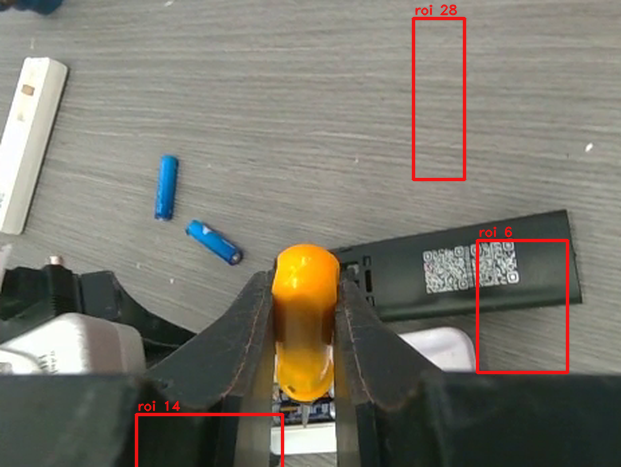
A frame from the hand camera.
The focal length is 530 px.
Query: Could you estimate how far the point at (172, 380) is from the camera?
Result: 77 mm
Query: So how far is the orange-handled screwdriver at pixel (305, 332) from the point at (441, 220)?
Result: 145 mm
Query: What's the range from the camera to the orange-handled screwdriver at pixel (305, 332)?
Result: 129 mm
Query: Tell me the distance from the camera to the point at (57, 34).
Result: 465 mm
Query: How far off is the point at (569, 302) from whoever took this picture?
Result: 210 mm
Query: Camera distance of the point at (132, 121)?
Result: 388 mm
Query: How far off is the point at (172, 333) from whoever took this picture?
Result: 244 mm
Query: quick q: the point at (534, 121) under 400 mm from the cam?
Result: Yep
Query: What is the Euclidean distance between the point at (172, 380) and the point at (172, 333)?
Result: 175 mm
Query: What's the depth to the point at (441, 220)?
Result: 255 mm
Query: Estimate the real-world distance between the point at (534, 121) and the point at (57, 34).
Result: 419 mm
